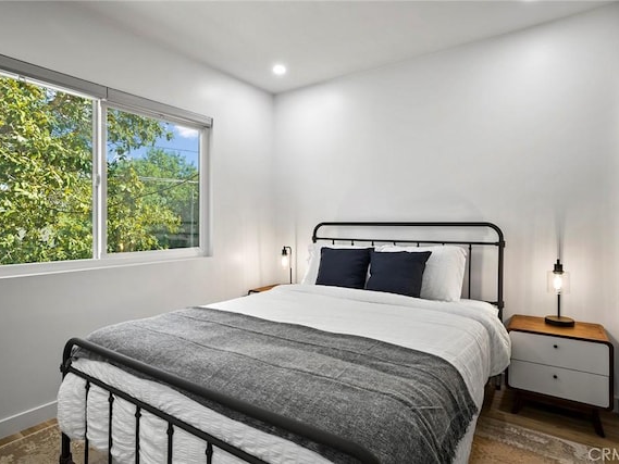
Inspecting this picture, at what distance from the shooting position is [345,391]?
1.21 m

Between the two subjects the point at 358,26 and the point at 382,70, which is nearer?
the point at 358,26

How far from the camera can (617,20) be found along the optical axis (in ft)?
8.19

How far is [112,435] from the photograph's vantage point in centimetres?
151

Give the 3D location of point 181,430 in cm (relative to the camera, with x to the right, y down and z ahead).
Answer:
(-44, 69, 129)

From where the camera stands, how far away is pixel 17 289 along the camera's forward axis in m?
2.25

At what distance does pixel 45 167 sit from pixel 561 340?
3.49 m

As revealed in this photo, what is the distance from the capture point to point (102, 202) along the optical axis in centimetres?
276

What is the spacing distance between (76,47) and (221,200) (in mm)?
1601

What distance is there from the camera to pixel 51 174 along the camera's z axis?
250 centimetres

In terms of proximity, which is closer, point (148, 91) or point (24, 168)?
point (24, 168)

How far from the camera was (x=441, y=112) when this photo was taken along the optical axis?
10.4 ft

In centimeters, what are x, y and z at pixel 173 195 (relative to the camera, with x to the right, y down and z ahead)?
(-121, -33, 334)

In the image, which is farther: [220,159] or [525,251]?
[220,159]

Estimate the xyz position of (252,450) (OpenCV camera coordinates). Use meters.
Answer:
(-0.17, 0.65, 1.12)

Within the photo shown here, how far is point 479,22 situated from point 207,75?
2288 millimetres

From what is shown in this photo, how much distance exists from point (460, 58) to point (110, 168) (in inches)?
115

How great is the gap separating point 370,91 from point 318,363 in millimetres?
2833

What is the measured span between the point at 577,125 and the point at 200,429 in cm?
296

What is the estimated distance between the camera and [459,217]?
3.06 meters

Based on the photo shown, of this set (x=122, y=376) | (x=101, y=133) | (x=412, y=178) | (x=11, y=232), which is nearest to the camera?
(x=122, y=376)

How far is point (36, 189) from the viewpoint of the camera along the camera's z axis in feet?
7.97

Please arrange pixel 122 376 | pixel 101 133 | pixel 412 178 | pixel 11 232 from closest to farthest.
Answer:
pixel 122 376 → pixel 11 232 → pixel 101 133 → pixel 412 178
